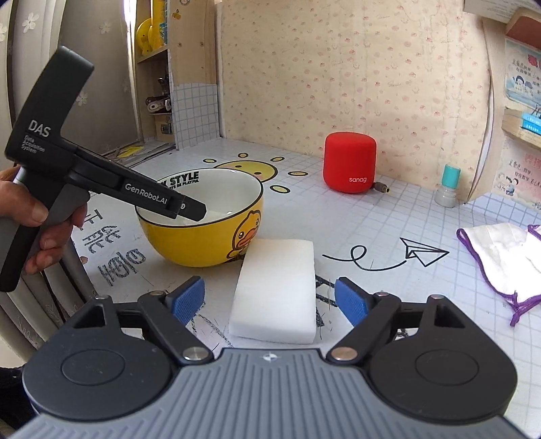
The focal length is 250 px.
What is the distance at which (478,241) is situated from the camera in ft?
0.741

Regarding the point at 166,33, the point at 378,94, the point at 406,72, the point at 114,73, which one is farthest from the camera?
the point at 114,73

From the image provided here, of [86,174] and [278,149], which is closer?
[86,174]

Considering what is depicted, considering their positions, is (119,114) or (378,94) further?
(119,114)

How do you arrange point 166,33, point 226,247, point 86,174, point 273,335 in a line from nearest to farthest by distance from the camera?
point 86,174, point 273,335, point 226,247, point 166,33

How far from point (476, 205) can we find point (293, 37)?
0.448 meters

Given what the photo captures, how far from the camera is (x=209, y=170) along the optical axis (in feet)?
0.879

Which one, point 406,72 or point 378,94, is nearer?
point 406,72

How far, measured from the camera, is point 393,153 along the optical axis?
0.401 m

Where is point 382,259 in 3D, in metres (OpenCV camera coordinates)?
(0.112, 0.039, 0.233)

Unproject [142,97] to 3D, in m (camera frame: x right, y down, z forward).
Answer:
(-0.386, -0.369, 0.622)

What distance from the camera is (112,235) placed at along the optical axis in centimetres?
26.7

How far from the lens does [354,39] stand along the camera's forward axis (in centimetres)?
33.5

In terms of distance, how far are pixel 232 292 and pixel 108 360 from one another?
0.523 feet

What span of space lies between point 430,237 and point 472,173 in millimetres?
178

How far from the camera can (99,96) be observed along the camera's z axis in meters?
0.503

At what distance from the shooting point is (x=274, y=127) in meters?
0.545

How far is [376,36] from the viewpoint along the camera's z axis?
310 mm

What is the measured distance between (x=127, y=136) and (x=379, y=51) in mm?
690

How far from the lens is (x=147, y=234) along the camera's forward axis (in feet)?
0.610

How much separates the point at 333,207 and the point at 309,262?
0.493 ft

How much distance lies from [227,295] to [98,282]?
13.5 cm

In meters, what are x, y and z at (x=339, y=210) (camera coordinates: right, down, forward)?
(0.089, -0.012, 0.319)
